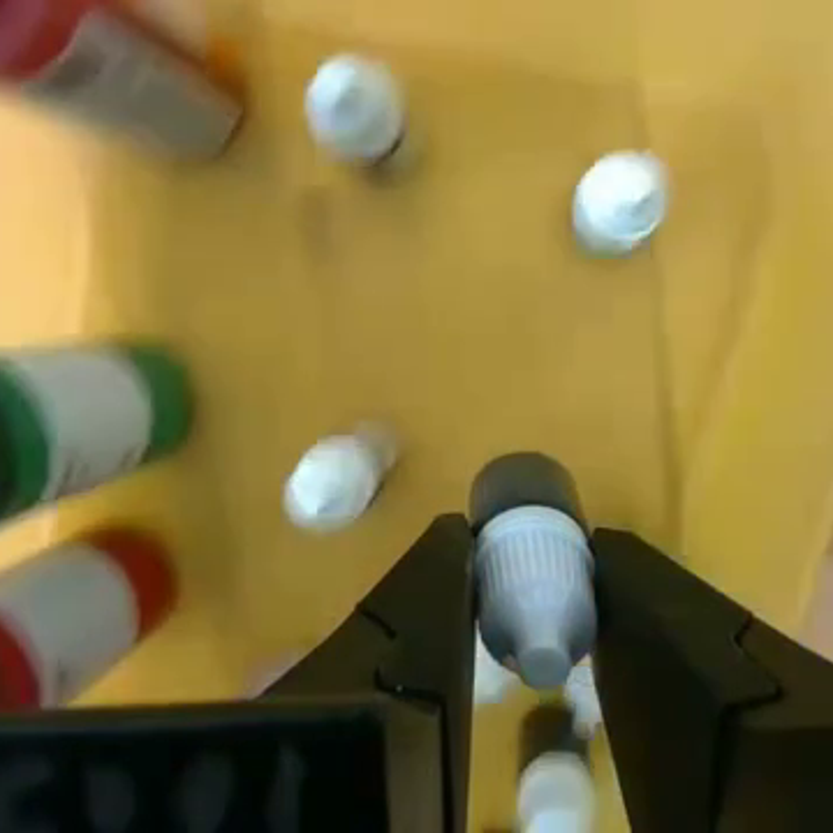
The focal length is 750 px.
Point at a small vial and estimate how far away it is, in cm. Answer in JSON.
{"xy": [343, 466], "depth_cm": 16.0}
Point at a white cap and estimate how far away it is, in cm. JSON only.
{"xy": [621, 186], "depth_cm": 14.2}
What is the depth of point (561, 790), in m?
0.172
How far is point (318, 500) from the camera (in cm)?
15.7
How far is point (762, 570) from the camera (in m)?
0.191
